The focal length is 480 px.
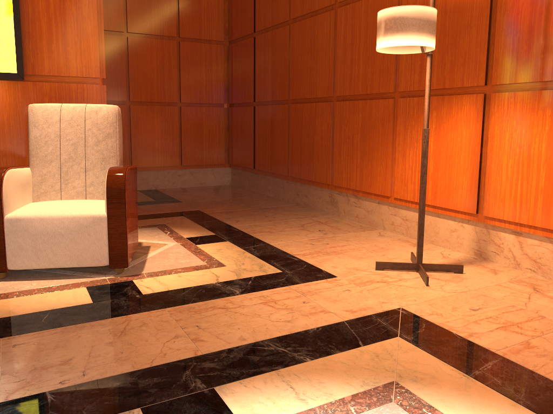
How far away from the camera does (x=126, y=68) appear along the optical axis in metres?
5.70

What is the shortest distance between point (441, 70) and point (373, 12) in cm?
87

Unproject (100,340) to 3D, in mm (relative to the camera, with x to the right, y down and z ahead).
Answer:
(-696, 603, 1889)

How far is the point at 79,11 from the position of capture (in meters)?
3.39

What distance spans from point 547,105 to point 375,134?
55.5 inches

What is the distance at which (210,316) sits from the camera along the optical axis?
2134 millimetres

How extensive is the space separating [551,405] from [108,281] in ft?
6.83

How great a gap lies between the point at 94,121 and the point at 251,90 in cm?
296

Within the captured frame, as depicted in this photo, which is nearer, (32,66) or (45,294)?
(45,294)

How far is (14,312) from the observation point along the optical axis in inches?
84.9

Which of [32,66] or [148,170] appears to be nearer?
[32,66]

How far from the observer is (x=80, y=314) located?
2145 mm

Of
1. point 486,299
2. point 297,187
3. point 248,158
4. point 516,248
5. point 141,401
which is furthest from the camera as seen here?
point 248,158

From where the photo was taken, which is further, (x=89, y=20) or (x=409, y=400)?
(x=89, y=20)

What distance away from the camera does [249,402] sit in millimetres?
1478

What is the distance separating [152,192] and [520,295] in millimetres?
4397

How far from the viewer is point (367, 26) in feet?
12.6

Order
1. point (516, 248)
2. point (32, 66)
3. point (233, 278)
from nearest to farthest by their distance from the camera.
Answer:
point (233, 278) → point (516, 248) → point (32, 66)

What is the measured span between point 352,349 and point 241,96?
4.58 metres

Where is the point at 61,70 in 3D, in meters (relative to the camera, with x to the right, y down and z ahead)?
(-1.52, -0.83, 3.38)

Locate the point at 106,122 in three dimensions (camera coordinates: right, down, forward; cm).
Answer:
(-107, -41, 300)

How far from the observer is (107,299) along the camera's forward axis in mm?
2316

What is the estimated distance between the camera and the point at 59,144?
2939 mm
